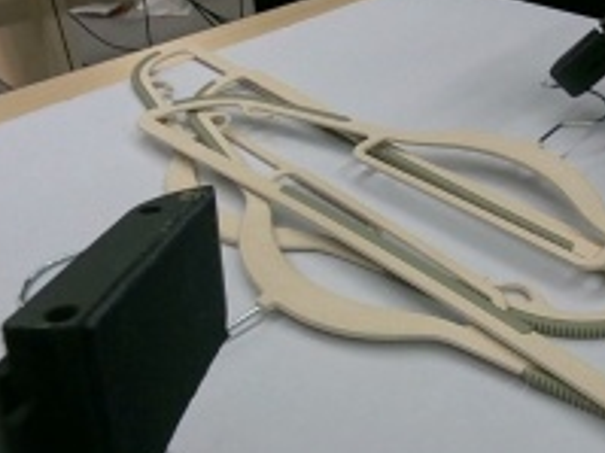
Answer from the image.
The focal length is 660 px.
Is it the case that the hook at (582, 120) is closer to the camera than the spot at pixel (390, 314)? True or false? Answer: False.
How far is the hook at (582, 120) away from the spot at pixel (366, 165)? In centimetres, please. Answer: Around 15.3 cm.
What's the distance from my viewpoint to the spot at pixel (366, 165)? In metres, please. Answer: Around 0.386 m.
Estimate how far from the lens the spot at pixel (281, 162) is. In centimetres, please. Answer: Around 39.3 cm.
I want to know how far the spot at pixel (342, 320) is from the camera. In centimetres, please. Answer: Around 28.0 cm.
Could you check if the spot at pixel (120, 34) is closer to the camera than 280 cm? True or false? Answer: True.
